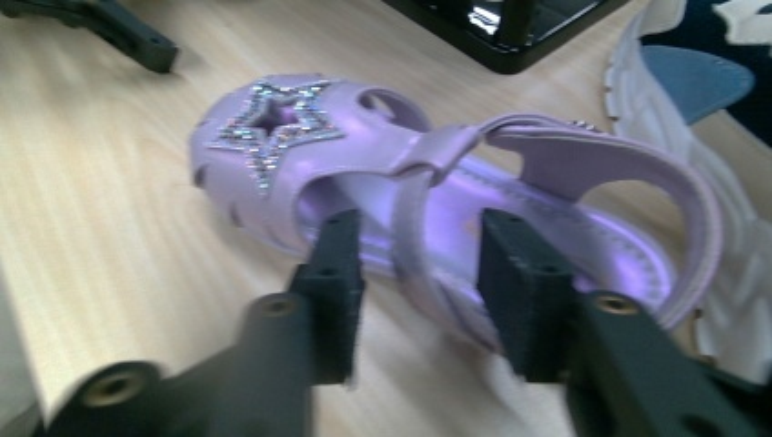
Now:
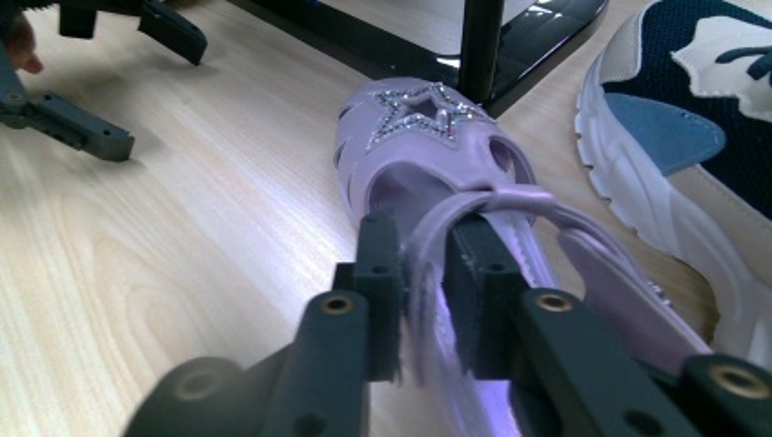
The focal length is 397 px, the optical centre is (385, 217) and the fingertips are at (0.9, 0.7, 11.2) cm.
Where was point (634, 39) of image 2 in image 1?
out of view
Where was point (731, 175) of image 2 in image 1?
[754, 118]
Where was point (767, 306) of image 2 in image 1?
[765, 241]
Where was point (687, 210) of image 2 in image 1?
[705, 158]
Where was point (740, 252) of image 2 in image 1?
[749, 193]
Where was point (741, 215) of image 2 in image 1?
[755, 156]
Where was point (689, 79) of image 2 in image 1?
[727, 28]
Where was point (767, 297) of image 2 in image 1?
[767, 233]
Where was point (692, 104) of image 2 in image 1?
[727, 52]
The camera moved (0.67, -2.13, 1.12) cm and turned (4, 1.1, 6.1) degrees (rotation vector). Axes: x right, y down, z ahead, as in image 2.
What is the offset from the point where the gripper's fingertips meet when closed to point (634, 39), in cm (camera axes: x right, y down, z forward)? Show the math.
Match in image 1: out of view, so can't triangulate
Depth ≈ 16.3 cm
Right of the camera = (x - centre x) * depth / focal length = (634 - 385) * 16.3 / 397 = 10.2 cm
Down from the camera = (y - centre y) * depth / focal length = (39 - 217) * 16.3 / 397 = -7.3 cm
Offset = (right, down, depth) - fingertips = (10.2, -7.3, 16.3) - (0.9, 0.7, 11.2) = (9.3, -8.0, 5.1) cm
Between the fingers? no
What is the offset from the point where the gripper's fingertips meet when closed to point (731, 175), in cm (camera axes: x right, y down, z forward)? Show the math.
Match in image 1: (754, 118)
Lens distortion: small
Corrected for the turn = (754, 118) rotated by (-4, -1.1, -6.1) degrees = (723, 112)
Disparity in y = 112 - 175 = -63 px
Pixels from centre = 112 - 217 = -105 px
Depth = (focal length * move down - pixels from centre * move ahead) / disparity = (397 * (-2.13) - (-105) * 1.12) / (-63) = (-845.61 - (-117.6)) / (-63) = -728.01 / (-63) = 11.6 cm
Right of the camera = (x - centre x) * depth / focal length = (731 - 385) * 11.6 / 397 = 10.1 cm
Down from the camera = (y - centre y) * depth / focal length = (175 - 217) * 11.6 / 397 = -1.2 cm
Offset = (right, down, depth) - fingertips = (10.1, -1.2, 11.6) - (0.9, 0.7, 11.2) = (9.2, -1.9, 0.4) cm
Between the fingers? no
